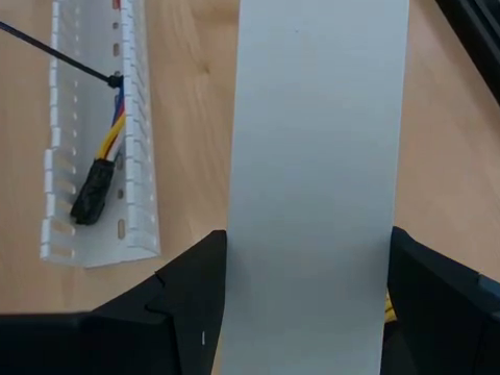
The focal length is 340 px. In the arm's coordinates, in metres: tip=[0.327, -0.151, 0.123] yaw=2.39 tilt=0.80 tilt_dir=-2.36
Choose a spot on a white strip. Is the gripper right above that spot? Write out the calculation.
White strip: pixel (322, 48)
Where the gripper would land: (303, 246)
Error right in the image ≈ 0.003 m
Error up in the image ≈ 0.054 m
Image right, in the arm's axes = (cos(yaw), sin(yaw)) = (cos(2.39), sin(2.39)) = (-0.731, 0.683)
Image up, in the arm's axes = (-sin(yaw), cos(yaw)) = (-0.683, -0.731)
Move = error right * image right + error up * image up = 0.003 * (-0.731, 0.683) + 0.054 * (-0.683, -0.731) = (-0.039, -0.037) m
New position = tip + move = (0.327, -0.151) + (-0.039, -0.037) = (0.288, -0.188) m
Length of the move = sqrt((-0.039)^2 + (-0.037)^2) = 0.054 m
Lined up (within 0.02 m)? 0.054 >= 0.02, so no
